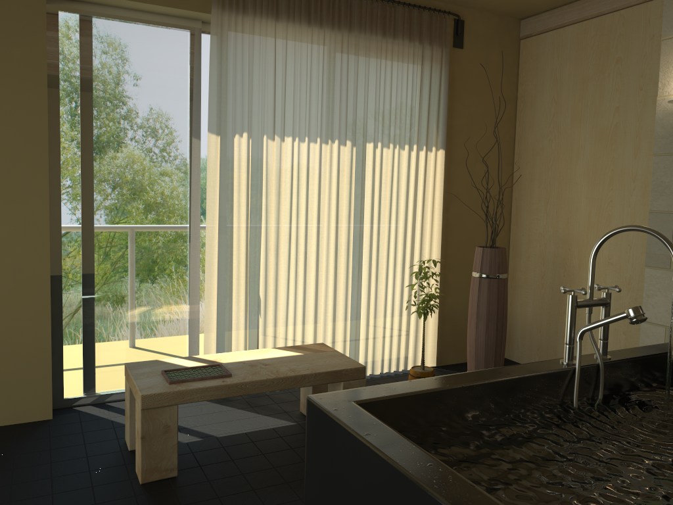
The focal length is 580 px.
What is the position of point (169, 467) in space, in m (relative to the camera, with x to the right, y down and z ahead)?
(-0.74, 0.99, 2.58)

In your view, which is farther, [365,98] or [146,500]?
[365,98]

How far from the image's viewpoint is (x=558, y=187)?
13.8 ft

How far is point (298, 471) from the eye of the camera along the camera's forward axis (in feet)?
8.83

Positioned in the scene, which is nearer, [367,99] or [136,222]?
[136,222]

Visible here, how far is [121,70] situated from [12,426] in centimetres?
206

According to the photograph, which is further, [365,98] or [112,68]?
[365,98]

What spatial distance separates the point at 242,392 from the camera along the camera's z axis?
2709 mm

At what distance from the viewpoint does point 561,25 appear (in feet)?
13.6

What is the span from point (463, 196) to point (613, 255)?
1120 millimetres

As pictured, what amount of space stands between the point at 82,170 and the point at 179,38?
98 centimetres

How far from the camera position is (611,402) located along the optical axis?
190 cm

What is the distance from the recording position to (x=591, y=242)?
13.0 feet

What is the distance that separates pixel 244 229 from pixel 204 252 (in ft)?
1.12

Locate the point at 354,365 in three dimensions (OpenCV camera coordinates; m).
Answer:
(0.09, 0.63, 3.01)

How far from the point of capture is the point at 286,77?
143 inches

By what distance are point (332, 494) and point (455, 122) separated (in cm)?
337

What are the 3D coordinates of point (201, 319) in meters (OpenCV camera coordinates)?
(-0.87, 0.49, 3.76)

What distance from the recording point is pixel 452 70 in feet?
13.9

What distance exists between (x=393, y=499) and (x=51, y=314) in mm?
2775

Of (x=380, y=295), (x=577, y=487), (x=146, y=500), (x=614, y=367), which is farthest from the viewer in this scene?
(x=380, y=295)

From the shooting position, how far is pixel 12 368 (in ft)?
10.2

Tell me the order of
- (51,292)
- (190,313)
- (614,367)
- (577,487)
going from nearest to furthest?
(577,487), (614,367), (51,292), (190,313)
